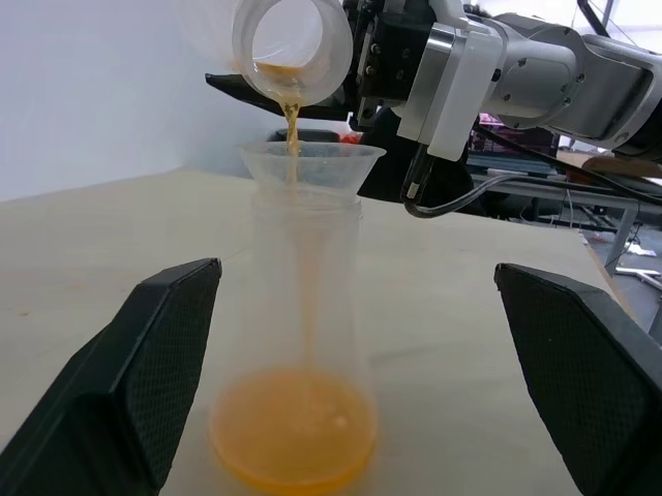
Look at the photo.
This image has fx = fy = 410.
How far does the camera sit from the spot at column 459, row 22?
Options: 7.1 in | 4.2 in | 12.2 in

7.1 in

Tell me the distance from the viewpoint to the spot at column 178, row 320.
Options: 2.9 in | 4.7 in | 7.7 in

2.9 in

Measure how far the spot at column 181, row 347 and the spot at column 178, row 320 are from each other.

0.2 in

